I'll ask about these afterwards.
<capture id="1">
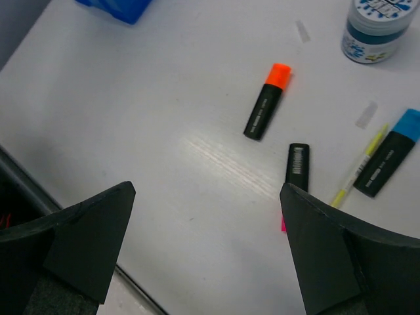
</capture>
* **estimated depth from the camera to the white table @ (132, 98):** 16.5 inches
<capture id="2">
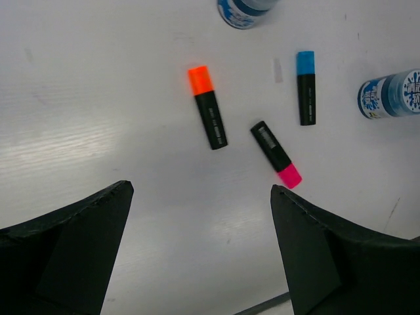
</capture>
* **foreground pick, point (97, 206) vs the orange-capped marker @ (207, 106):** point (97, 206)
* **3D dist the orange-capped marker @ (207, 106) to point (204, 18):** 4.5 inches
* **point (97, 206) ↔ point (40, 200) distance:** 8.9 inches
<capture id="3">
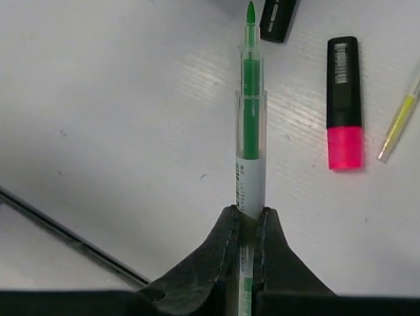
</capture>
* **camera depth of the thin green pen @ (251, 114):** 4.9 inches
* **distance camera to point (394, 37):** 12.2 inches
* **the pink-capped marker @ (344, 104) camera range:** 12.2 inches
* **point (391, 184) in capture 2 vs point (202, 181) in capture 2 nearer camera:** point (202, 181) in capture 2
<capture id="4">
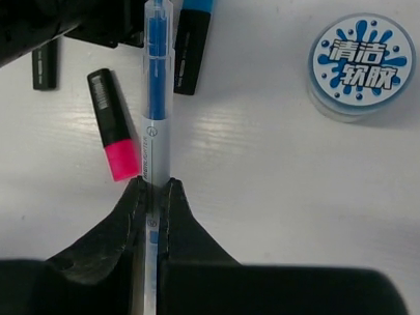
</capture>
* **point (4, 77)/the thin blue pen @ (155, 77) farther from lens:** point (4, 77)
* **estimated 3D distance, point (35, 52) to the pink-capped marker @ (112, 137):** 4.8 inches
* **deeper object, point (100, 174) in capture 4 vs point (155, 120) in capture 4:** point (100, 174) in capture 4
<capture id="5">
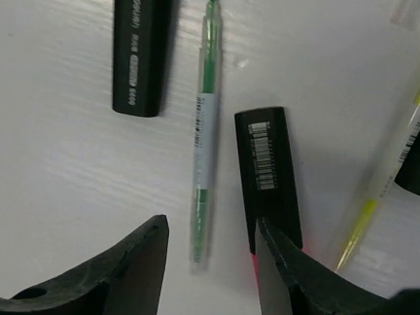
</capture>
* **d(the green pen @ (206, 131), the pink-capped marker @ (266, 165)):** 1.4 inches
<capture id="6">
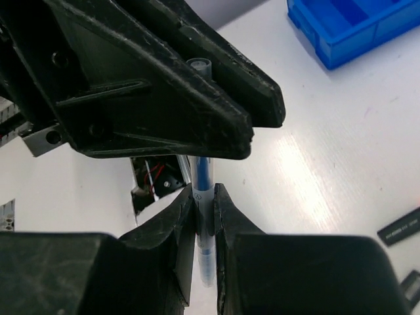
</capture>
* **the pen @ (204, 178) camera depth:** 4.4 inches
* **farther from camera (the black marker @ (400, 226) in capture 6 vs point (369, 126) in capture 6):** point (369, 126) in capture 6
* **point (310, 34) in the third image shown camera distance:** 13.4 inches
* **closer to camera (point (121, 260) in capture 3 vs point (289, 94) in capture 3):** point (289, 94) in capture 3
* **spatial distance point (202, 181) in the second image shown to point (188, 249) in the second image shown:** 3.6 inches
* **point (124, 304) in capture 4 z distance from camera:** 2.5 inches
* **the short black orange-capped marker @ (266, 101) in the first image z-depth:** 13.0 inches
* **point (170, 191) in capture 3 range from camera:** 15.2 inches
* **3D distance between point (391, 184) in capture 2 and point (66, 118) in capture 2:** 20.1 inches
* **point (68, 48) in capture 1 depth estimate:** 19.7 inches
